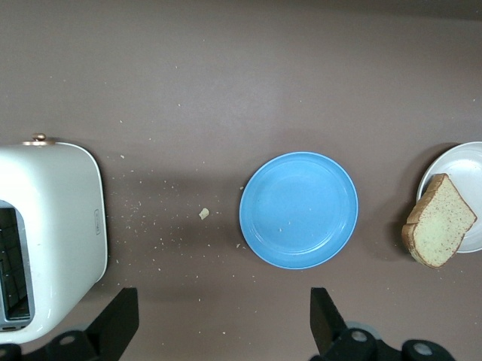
> Width of the plate located at x=298, y=207 please. Give it in cm. Just the number.
19.7
> I want to know how far the plate located at x=298, y=207 is from the camera. Give it in cm. Just the number.
49.1
> Which sits closer to the camera, the bread slice or the toaster, in this frame?
toaster
